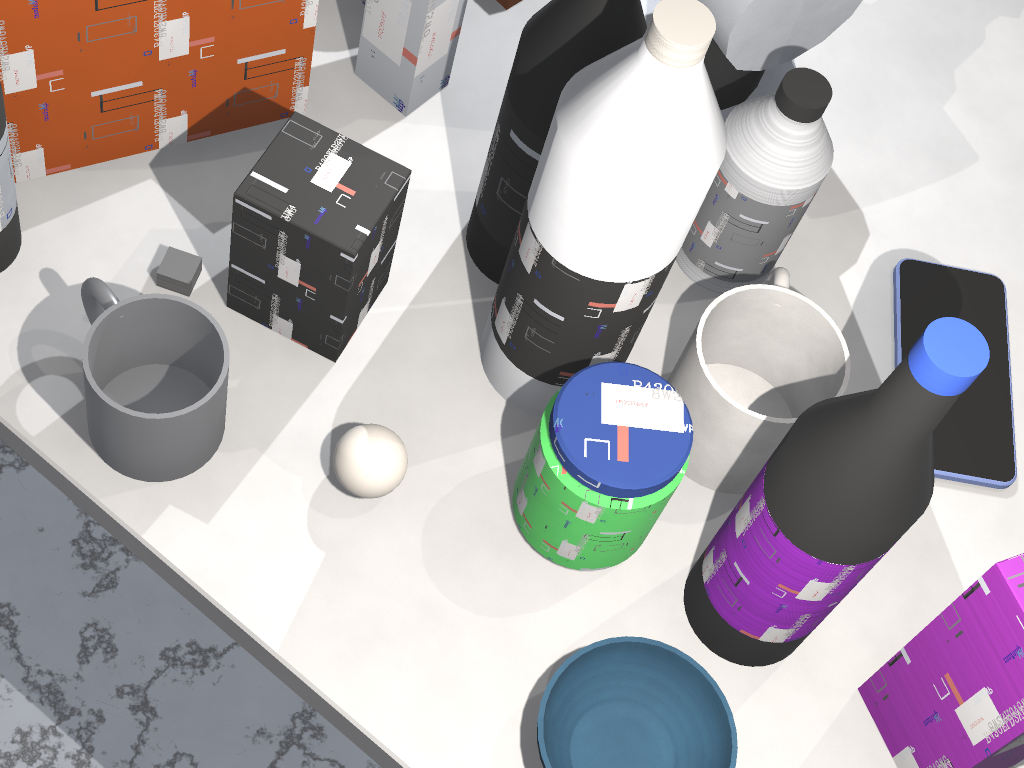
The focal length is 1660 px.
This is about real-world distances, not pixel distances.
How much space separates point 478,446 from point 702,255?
19.5cm

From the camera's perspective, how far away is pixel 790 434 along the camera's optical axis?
2.673 ft

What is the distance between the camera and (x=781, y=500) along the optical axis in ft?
2.69

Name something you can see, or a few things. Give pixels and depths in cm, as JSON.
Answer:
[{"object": "ball", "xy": [370, 461], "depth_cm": 93.0}, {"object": "bottle", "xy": [761, 184], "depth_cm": 98.0}]

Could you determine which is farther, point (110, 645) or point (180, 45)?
point (110, 645)

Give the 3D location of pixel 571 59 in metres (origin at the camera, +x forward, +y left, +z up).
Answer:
(0.879, -0.031, 0.171)

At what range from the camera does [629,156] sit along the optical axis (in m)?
0.80

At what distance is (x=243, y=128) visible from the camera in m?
1.07

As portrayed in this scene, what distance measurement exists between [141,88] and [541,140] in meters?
0.25

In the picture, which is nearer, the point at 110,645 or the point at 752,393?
the point at 752,393

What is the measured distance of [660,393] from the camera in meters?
0.90

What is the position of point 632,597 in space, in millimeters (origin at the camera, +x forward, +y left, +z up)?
(963, -70, -124)

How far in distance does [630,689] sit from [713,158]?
0.990 feet

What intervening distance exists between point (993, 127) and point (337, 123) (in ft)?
1.55

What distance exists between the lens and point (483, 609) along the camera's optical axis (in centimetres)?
94.3

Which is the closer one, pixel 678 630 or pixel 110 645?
pixel 678 630

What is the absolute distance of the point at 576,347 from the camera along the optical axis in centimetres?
93.8

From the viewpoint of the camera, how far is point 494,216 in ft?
3.30
